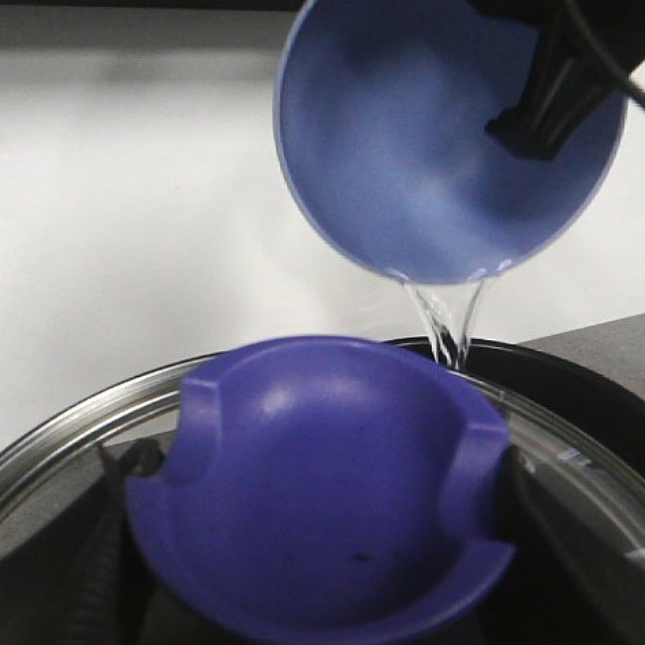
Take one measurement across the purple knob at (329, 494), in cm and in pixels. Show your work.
Real span ≈ 5.6 cm
Edges: (126, 494), (492, 494)
Apparent span = 492 − 126 = 366 px
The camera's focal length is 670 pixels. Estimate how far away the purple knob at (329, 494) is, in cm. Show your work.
Depth = focal length × real span / apparent span = 670 × 5.6 / 366 = 10.3 cm
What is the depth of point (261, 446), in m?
0.12
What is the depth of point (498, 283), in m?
0.62
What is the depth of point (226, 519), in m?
0.10
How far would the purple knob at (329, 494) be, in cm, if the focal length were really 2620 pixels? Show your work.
Depth = focal length × real span / apparent span = 2620 × 5.6 / 366 = 40.1 cm
